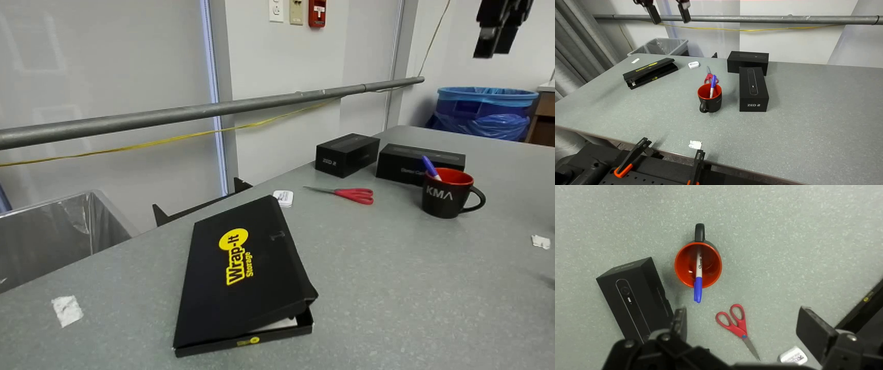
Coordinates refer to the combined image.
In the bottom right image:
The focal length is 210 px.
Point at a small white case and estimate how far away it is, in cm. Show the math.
Pixel: (794, 355)
Endpoints: (781, 353), (806, 356)
Apparent size = √((806 − 781)² + (356 − 353)²) = 25 px
Physical size ≈ 6.1 cm
Depth = focal length × physical size / apparent size = 210 × 6.1 / 25 = 51.2 cm
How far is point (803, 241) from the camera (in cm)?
44.0
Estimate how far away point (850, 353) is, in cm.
9.3
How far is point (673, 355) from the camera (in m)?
0.098
